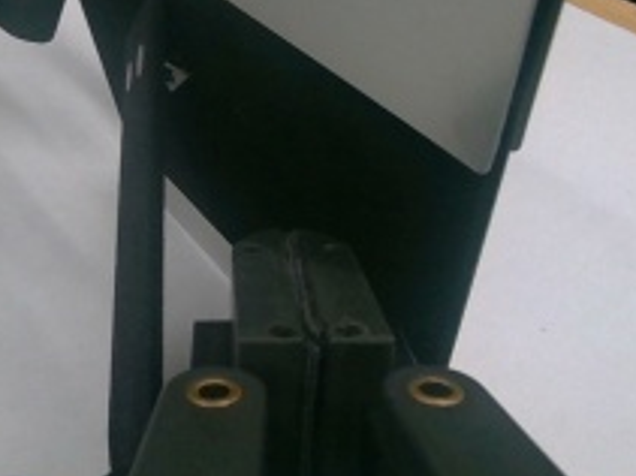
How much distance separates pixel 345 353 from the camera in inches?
2.97

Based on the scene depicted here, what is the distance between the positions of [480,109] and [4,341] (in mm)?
174

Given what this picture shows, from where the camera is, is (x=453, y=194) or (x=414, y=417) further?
(x=453, y=194)

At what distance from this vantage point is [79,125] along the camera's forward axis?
28.8 centimetres

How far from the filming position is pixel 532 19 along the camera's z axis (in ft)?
0.272

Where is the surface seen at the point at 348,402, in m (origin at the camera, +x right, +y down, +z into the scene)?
(0.003, 0.019, 0.077)

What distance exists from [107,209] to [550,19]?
0.672 feet

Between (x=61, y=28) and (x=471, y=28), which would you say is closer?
(x=471, y=28)

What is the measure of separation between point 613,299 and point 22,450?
0.708 ft

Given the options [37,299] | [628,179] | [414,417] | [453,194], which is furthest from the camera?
[628,179]

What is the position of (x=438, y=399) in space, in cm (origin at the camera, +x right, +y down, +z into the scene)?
(1.2, 1.7, 7.1)

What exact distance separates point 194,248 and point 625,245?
0.177m

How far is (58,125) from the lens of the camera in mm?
287

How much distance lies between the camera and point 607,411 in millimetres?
226

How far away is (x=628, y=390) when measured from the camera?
0.234 m

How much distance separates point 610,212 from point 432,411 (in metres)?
0.260

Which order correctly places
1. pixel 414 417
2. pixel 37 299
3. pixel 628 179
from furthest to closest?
pixel 628 179 → pixel 37 299 → pixel 414 417

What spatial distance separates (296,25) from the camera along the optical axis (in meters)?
0.116

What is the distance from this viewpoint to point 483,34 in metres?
0.088

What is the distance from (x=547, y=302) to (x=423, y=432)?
20.6cm

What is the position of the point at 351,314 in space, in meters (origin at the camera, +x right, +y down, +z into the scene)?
(0.004, 0.009, 0.081)

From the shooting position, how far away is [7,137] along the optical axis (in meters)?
0.275

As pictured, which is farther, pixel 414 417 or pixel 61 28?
pixel 61 28
